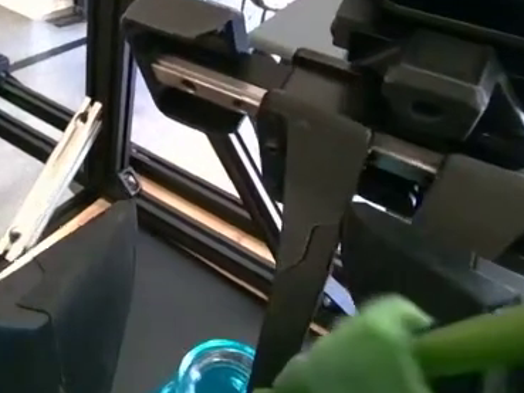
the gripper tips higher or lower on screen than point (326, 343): higher
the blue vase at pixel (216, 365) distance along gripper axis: 0.062 metres
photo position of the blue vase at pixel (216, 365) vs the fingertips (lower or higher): lower
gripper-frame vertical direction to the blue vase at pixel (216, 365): down
